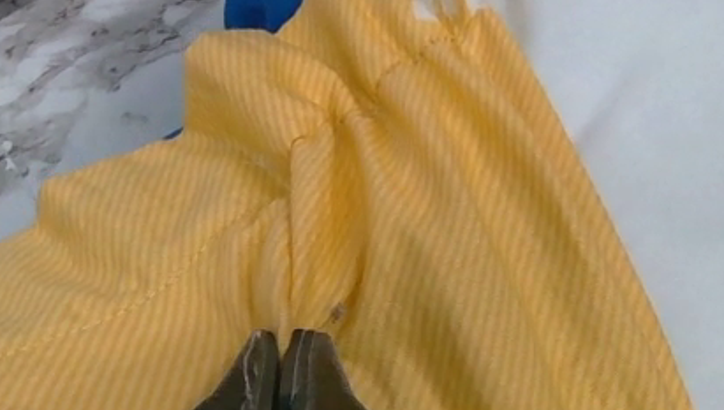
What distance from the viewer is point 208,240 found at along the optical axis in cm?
17.1

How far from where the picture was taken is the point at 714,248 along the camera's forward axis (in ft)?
0.580

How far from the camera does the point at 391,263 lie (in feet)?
0.526

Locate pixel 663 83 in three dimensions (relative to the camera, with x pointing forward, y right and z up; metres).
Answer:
(0.188, 0.072, 0.029)

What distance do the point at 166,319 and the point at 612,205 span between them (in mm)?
102

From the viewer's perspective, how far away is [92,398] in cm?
15.3

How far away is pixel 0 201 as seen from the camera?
1.137 feet

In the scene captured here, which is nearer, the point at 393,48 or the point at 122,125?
the point at 393,48

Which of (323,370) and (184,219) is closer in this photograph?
(323,370)

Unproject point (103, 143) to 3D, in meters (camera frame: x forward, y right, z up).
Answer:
(0.365, -0.125, 0.029)

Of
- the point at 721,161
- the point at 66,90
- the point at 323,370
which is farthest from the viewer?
the point at 66,90

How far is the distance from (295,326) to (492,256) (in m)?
0.043

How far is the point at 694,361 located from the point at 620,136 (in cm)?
5.3

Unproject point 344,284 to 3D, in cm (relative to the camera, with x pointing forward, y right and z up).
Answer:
(16.4, -0.4, -1.7)

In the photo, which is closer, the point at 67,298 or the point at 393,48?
the point at 67,298

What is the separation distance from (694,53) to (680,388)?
87 millimetres

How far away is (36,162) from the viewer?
35.5 cm

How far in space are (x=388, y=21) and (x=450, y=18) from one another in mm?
15

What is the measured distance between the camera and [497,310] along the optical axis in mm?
151

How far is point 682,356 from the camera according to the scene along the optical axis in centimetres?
16.7

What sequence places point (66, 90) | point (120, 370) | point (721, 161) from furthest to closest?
1. point (66, 90)
2. point (721, 161)
3. point (120, 370)

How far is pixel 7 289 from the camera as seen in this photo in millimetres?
171

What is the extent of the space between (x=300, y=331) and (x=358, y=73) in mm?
70
